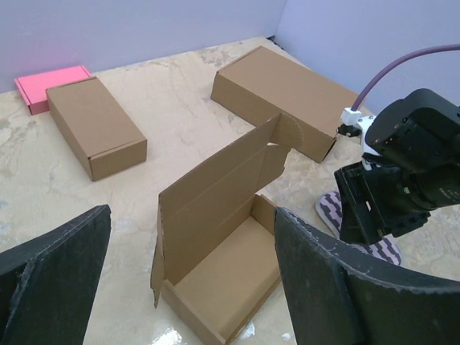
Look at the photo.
### If the robot moves its gripper to the left, does the gripper head toward the striped cloth at x=328, y=205?
(a) Yes
(b) No
b

### In the photo, does the paper box at x=214, y=269 lie right or left of the striped cloth at x=328, y=205?
(a) right
(b) left
b

### Does the paper box at x=214, y=269 need to move down or up in the image so that it reaches the striped cloth at x=328, y=205?
(a) up
(b) down
a

### Does forward motion of 10 inches put the gripper's fingertips on the far side of the point level with the striped cloth at x=328, y=205?
(a) No
(b) Yes
b

